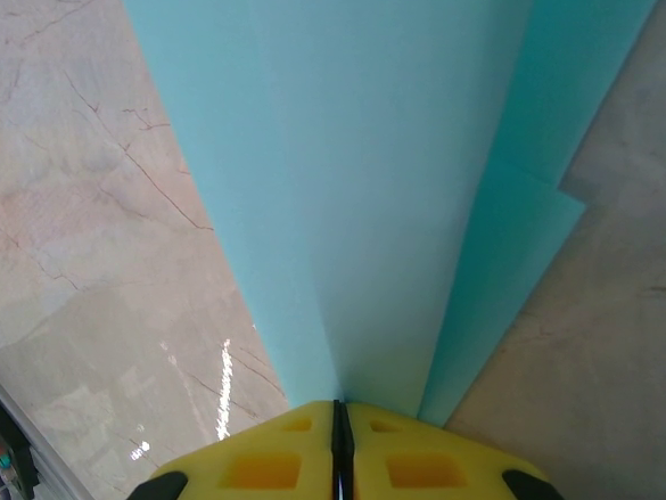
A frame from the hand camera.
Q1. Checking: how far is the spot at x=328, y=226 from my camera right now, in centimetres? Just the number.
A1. 7.8

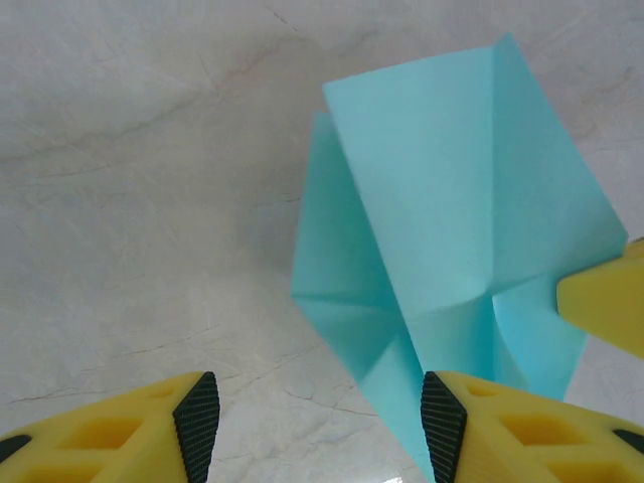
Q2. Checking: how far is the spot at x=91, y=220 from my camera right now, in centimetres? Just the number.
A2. 18.5

